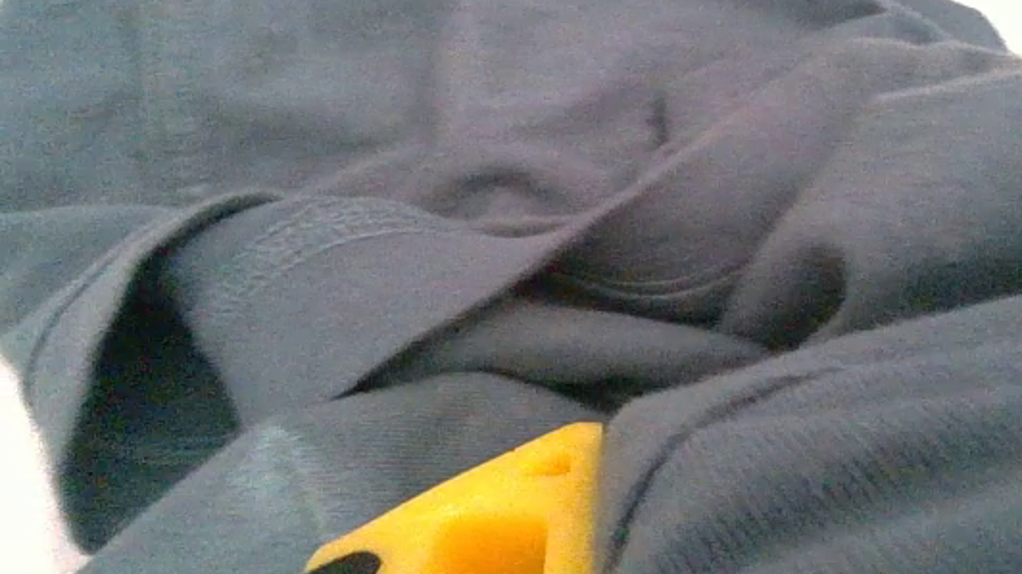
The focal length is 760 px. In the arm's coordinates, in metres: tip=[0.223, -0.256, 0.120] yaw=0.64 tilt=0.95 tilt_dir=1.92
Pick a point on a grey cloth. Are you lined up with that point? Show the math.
Grey cloth: at (442, 131)
Going straight down, the gripper lands at: (628, 468)
Gap right in the picture ≈ -0.020 m
Gap up in the picture ≈ 0.079 m
Picture right, in the arm's axes = (cos(yaw), sin(yaw)) = (cos(0.64), sin(0.64)) = (0.802, 0.597)
Picture up, in the arm's axes = (-sin(yaw), cos(yaw)) = (-0.597, 0.802)
Move = gap right * picture right + gap up * picture up = -0.020 * (0.802, 0.597) + 0.079 * (-0.597, 0.802) = (-0.063, 0.051) m
New position = tip + move = (0.223, -0.256) + (-0.063, 0.051) = (0.160, -0.205) m
Length of the move = sqrt((-0.063)^2 + 0.051^2) = 0.081 m
Lined up (within 0.02 m)? 0.081 >= 0.02, so no
